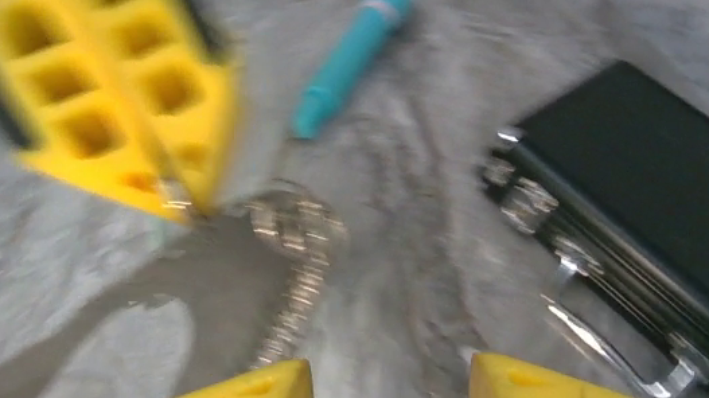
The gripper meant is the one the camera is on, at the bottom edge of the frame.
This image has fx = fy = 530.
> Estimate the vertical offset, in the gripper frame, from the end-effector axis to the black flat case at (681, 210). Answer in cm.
10.3 cm down.
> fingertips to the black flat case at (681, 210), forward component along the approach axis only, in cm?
25.5 cm.
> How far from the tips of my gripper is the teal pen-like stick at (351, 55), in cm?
39.3 cm.
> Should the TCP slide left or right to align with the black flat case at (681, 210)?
Right.
